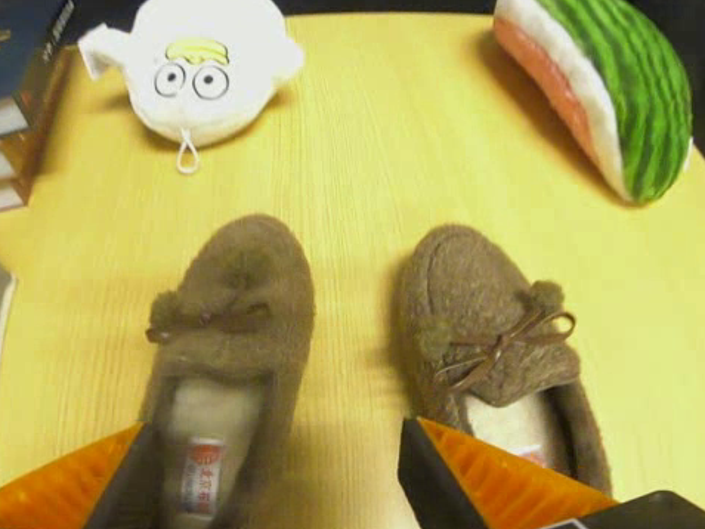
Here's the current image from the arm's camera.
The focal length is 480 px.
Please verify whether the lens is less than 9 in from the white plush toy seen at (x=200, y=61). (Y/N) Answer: N.
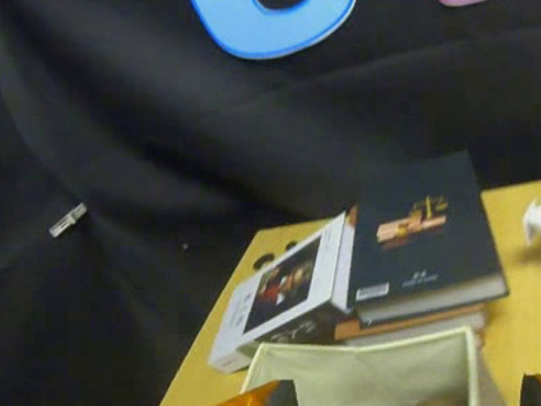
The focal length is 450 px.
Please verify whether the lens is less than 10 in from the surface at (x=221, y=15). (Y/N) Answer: N.
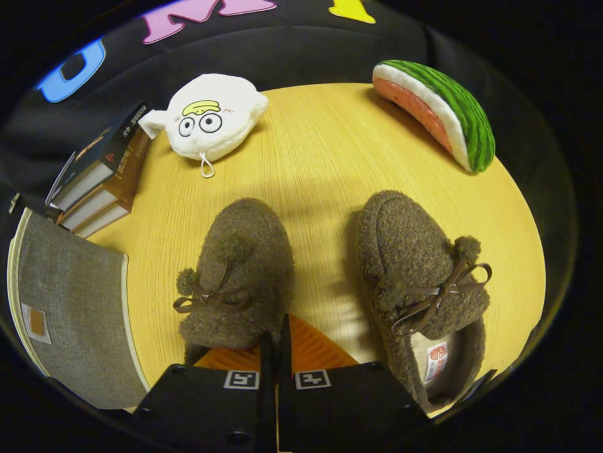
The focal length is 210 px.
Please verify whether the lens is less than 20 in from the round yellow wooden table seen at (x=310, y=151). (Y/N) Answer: Y.
